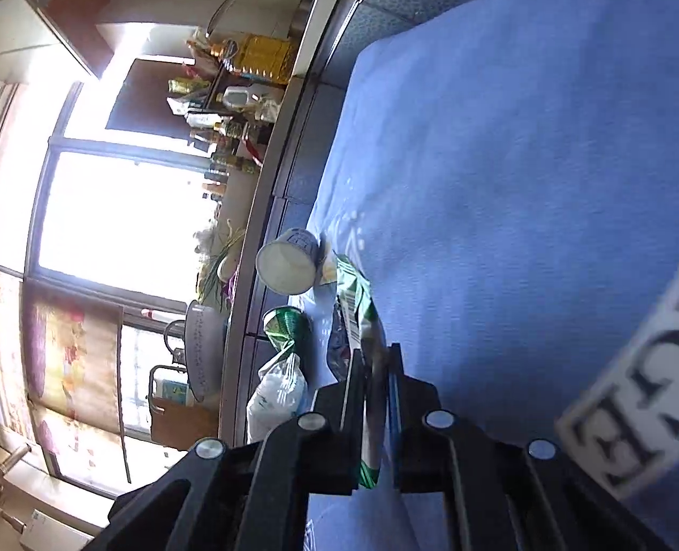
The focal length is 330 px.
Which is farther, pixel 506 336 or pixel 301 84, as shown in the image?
pixel 301 84

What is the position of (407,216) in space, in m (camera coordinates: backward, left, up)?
(-0.178, -0.037, 0.033)

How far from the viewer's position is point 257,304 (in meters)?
0.883

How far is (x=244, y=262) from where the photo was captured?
865 mm

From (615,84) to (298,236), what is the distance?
33.4 centimetres

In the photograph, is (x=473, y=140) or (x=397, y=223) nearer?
(x=473, y=140)

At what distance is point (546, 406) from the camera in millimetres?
82

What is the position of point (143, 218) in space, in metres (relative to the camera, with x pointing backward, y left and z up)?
(-1.323, 0.920, 0.262)

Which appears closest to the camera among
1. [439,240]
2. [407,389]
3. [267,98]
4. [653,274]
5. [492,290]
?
[653,274]

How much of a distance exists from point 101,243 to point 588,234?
173.5 centimetres

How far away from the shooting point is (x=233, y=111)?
3.716ft

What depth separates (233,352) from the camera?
879 millimetres

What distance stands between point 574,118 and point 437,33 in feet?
0.409

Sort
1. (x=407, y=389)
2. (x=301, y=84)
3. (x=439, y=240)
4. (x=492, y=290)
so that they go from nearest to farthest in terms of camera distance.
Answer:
(x=407, y=389)
(x=492, y=290)
(x=439, y=240)
(x=301, y=84)

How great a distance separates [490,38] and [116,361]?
1727mm

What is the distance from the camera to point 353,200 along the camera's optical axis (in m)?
0.258

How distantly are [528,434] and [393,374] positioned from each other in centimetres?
5.1

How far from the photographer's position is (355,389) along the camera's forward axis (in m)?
0.097

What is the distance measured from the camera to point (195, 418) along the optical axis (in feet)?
4.066

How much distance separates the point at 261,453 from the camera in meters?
0.070

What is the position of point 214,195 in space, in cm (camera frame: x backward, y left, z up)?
(-133.9, 55.3, 34.7)

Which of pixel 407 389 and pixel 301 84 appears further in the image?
pixel 301 84
